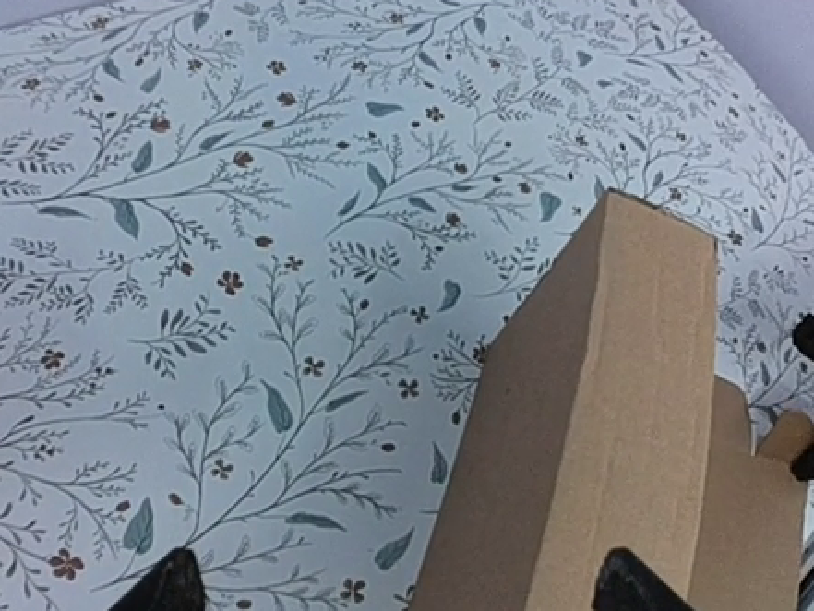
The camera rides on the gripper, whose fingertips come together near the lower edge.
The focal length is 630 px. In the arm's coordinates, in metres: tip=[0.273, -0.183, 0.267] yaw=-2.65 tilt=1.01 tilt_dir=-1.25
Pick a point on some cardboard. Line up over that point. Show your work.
Cardboard: pixel (608, 438)
Going straight down, the gripper lands at: (279, 600)
Gap right in the image ≈ 0.099 m
Gap up in the image ≈ 0.054 m
Image right, in the arm's axes = (cos(yaw), sin(yaw)) = (cos(-2.65), sin(-2.65)) = (-0.882, -0.472)
Image up, in the arm's axes = (-sin(yaw), cos(yaw)) = (0.472, -0.882)
Move = gap right · image right + gap up · image up = 0.099 · (-0.882, -0.472) + 0.054 · (0.472, -0.882) = (-0.062, -0.094) m
New position = tip + move = (0.273, -0.183) + (-0.062, -0.094) = (0.211, -0.277) m
Length of the move = √((-0.062)² + (-0.094)²) = 0.113 m
Lined up before moving (within 0.02 m)? 0.113 ≥ 0.02, so no
